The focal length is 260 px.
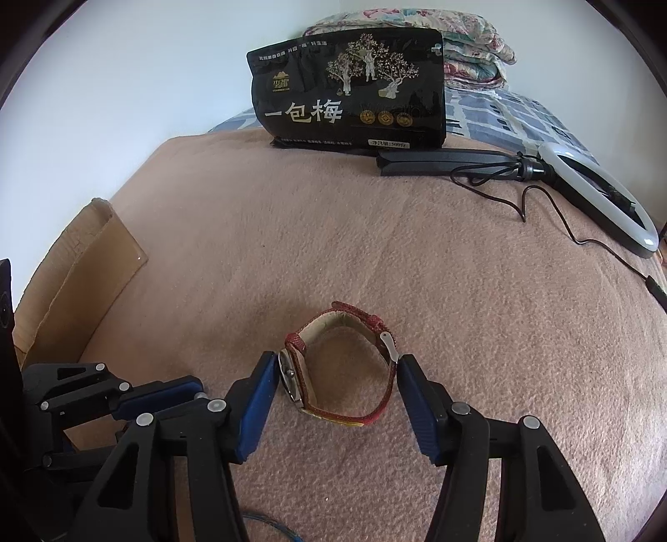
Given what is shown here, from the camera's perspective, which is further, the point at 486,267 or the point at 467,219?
the point at 467,219

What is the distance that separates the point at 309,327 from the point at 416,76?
9.63 inches

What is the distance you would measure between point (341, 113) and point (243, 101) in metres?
0.596

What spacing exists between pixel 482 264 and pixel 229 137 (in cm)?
43.8

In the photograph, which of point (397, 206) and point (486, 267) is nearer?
point (486, 267)

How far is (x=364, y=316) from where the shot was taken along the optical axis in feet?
0.415

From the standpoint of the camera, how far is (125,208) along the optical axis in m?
0.298

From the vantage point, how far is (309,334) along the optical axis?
0.422 feet

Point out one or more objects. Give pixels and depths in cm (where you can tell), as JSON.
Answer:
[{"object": "ring light", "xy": [600, 195]}, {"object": "red-strapped watch", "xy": [340, 367], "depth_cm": 13.3}]

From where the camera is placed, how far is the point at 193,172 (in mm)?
312

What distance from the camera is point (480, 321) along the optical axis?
0.452 feet

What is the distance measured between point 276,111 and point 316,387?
0.310m

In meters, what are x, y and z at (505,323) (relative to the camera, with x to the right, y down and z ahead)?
(0.106, 0.020, 0.134)

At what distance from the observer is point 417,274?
0.163 metres

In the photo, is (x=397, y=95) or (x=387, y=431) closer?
(x=387, y=431)

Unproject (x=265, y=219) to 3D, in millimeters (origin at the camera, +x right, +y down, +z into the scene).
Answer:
(-61, -63, 214)

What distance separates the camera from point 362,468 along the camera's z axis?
101mm

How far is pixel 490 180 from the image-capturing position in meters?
0.222
